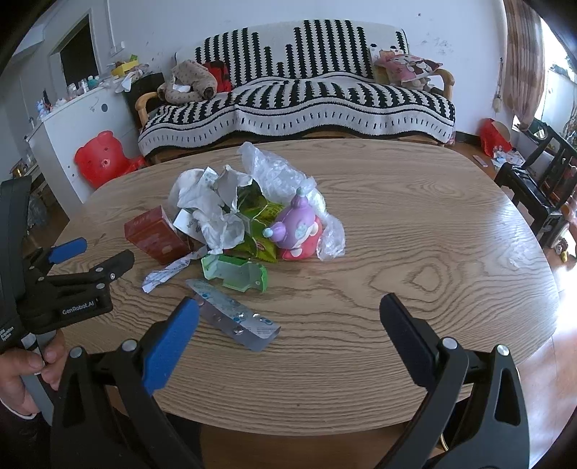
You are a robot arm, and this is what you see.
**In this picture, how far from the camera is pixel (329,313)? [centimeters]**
21.7 centimeters

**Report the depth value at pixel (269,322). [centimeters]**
20.6 centimeters

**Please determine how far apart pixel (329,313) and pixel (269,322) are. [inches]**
2.4 inches

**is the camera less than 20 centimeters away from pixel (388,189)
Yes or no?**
no

